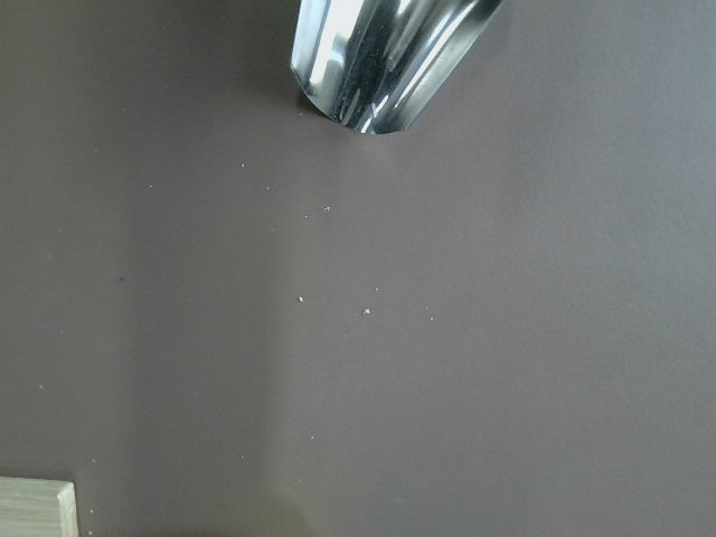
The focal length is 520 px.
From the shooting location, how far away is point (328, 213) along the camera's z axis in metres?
0.294

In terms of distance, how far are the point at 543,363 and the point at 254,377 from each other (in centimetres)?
17.2

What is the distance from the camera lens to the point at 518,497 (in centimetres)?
32.2

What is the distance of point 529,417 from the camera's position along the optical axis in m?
0.312

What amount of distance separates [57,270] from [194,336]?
89 mm

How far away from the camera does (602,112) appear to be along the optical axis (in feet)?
0.915

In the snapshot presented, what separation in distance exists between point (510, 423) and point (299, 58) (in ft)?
0.784

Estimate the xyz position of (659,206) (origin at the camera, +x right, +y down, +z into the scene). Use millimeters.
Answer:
(167, -34, 287)

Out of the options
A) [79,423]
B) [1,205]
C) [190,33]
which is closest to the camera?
[190,33]

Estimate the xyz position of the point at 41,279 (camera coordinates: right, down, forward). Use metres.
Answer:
(-0.188, 0.007, 0.307)

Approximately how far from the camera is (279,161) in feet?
0.950

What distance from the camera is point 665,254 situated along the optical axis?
0.292m

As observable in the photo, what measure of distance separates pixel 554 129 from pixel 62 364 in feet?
1.048

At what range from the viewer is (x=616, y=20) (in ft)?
0.887

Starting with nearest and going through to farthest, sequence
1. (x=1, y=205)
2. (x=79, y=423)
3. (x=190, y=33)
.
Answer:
(x=190, y=33), (x=1, y=205), (x=79, y=423)

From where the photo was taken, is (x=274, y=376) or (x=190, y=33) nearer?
(x=190, y=33)

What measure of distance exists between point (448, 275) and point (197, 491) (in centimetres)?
20.9

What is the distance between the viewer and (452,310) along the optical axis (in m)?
0.301

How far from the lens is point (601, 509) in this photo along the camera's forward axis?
0.321 metres

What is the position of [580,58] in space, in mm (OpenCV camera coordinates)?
(117, -111, 274)

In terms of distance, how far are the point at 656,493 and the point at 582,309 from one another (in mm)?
130

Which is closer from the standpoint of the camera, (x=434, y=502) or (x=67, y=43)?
(x=67, y=43)

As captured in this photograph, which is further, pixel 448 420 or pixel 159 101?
pixel 448 420
